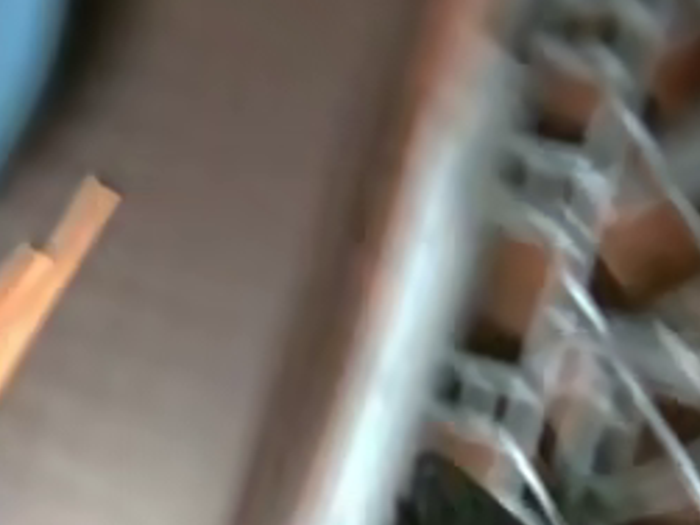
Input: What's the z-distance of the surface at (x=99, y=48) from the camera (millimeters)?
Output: approximately 305 millimeters
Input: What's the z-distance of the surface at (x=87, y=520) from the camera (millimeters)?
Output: approximately 299 millimeters
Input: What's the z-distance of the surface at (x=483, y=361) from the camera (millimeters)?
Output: approximately 283 millimeters
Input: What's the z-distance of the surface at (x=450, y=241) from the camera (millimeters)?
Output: approximately 209 millimeters
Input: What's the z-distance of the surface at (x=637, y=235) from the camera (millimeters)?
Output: approximately 283 millimeters
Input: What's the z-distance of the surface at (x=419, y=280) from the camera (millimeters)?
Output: approximately 204 millimeters
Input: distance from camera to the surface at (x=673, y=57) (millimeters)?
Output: approximately 286 millimeters
